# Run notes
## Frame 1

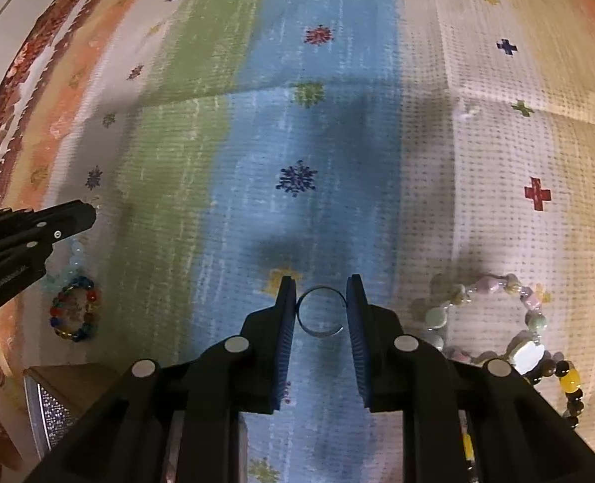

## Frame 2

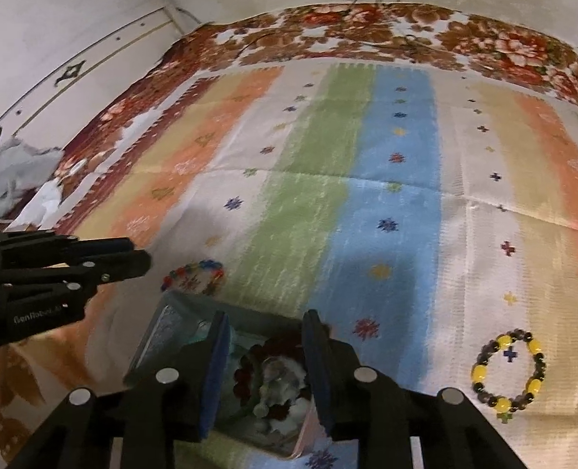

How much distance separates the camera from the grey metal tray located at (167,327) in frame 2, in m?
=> 0.229 meters from the camera.
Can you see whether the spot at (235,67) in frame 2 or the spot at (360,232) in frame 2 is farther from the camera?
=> Farther: the spot at (235,67) in frame 2
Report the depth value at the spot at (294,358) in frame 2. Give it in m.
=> That's 0.240 meters.
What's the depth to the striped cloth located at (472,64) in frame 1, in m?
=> Estimated at 0.158 meters.
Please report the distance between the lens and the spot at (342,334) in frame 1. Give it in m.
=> I'd say 0.154 meters.
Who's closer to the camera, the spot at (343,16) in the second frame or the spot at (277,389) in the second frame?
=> The spot at (277,389) in the second frame is closer.
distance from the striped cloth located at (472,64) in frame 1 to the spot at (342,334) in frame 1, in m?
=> Estimated: 0.193 meters.
